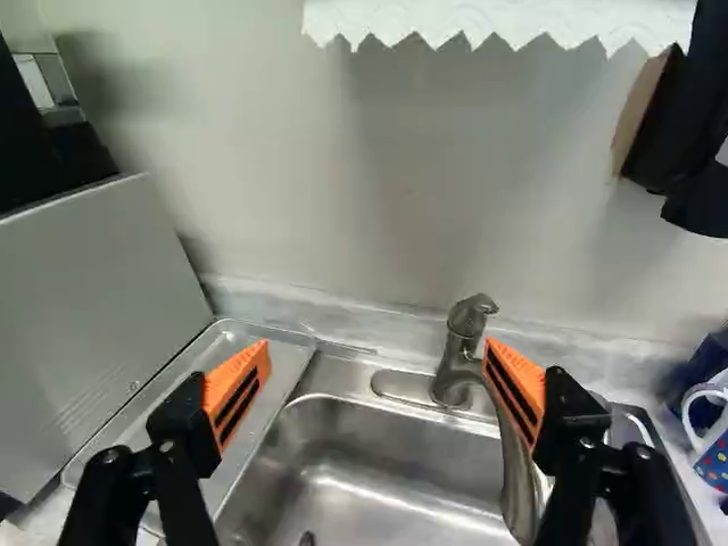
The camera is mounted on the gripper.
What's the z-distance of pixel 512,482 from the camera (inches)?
About 7.6 in.
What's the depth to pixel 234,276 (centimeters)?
About 56.7 cm.
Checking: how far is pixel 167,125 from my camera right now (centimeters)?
About 41.5 cm.
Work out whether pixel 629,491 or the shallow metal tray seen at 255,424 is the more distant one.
The shallow metal tray seen at 255,424.
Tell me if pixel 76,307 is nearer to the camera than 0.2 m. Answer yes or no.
No.
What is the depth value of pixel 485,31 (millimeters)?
About 135 mm.
